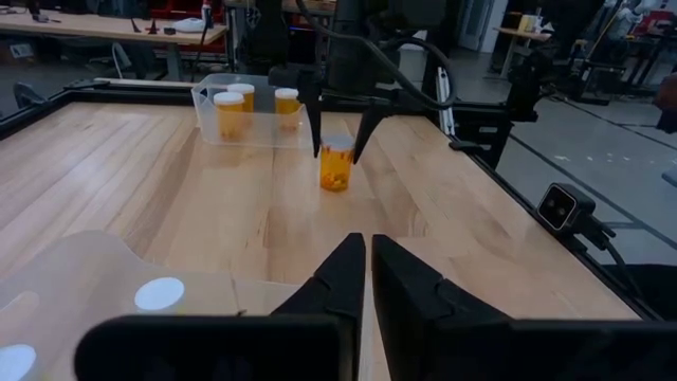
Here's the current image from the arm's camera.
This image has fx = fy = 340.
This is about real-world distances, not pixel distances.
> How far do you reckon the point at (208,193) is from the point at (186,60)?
Roughly 2.432 meters
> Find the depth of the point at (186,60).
Roughly 2.451 meters
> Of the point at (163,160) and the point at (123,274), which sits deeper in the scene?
The point at (163,160)
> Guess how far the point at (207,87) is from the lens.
Roughly 0.559 meters
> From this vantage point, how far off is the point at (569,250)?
Roughly 0.390 meters
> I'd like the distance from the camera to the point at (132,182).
Roughly 0.432 meters
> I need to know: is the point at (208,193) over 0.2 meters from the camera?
Yes
